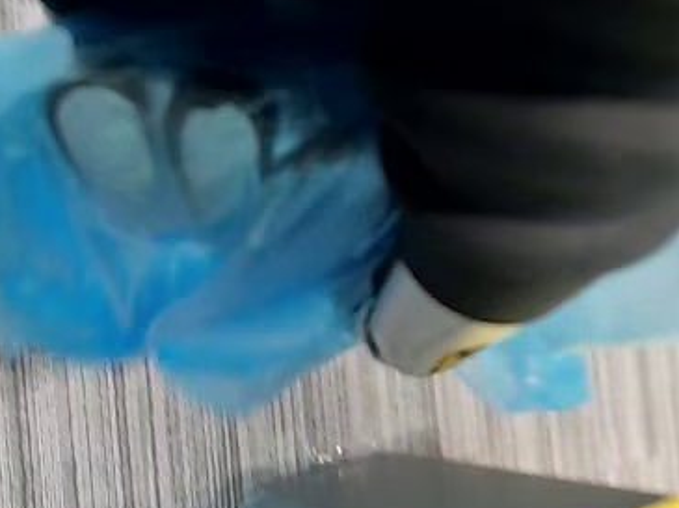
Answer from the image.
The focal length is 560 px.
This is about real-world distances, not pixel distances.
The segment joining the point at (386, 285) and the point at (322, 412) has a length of 64.1 centimetres.
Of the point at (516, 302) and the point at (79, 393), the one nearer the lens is the point at (516, 302).
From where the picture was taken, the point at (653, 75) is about 5.2 centimetres away.
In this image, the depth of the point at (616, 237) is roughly 6.7 centimetres.
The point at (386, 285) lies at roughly 9.3 centimetres from the camera.
